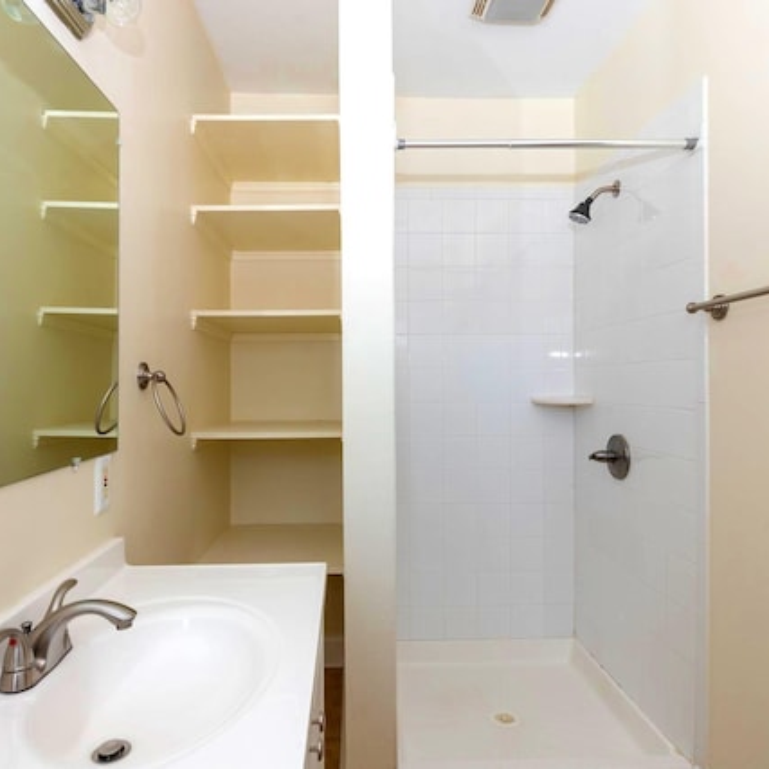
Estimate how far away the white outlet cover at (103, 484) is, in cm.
109.9
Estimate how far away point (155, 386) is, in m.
1.365
